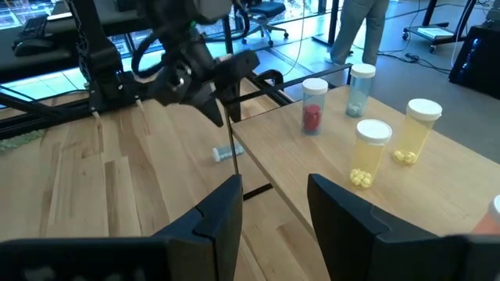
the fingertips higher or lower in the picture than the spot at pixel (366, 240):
Higher
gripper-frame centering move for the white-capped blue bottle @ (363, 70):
11 centimetres right and 3 centimetres up
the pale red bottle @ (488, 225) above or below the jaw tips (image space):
Below
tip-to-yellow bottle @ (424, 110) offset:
13 centimetres right, 0 centimetres up and 12 centimetres forward
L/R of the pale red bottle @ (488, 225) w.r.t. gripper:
Right
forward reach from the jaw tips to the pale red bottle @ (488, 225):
2 centimetres
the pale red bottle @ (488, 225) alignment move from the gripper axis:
12 centimetres right and 4 centimetres down
